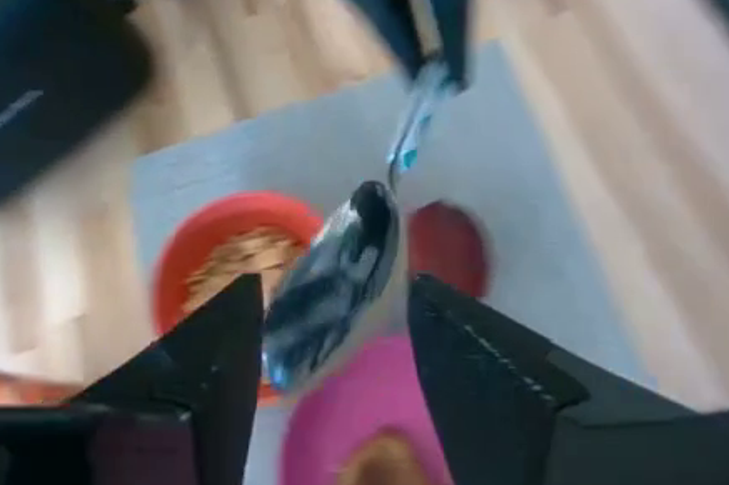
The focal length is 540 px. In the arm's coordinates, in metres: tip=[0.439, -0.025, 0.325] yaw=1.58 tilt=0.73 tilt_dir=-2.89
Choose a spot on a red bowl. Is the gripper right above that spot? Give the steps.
Red bowl: pixel (244, 212)
Going straight down, the gripper lands at: (396, 374)
Offset right in the image ≈ -0.106 m
Offset up in the image ≈ 0.121 m
Image right, in the arm's axes = (cos(yaw), sin(yaw)) = (cos(1.58), sin(1.58)) = (-0.009, 1.000)
Image up, in the arm's axes = (-sin(yaw), cos(yaw)) = (-1.000, -0.009)
Move = offset right × image right + offset up × image up = -0.106 × (-0.009, 1.000) + 0.121 × (-1.000, -0.009) = (-0.120, -0.107) m
New position = tip + move = (0.439, -0.025) + (-0.120, -0.107) = (0.319, -0.132) m
Distance to move = √((-0.120)² + (-0.107)²) = 0.161 m
Lined up (within 0.02 m)? 0.161 ≥ 0.02, so no
